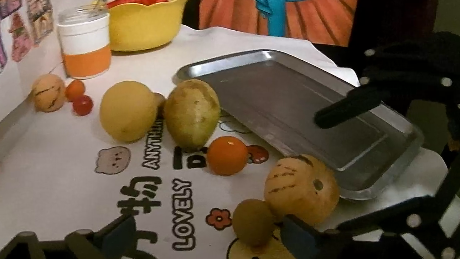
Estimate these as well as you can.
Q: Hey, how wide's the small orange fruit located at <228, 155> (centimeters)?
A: About 3.4 centimeters across.
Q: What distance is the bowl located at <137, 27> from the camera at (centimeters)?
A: Its depth is about 40.8 centimeters.
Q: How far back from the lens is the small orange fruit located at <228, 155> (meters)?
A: The camera is 0.208 meters from the small orange fruit located at <228, 155>.
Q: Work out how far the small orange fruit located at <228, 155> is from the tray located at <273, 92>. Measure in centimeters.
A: approx 17.4 centimeters
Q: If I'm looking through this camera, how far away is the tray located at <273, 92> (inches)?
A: Roughly 13.4 inches from the viewpoint.
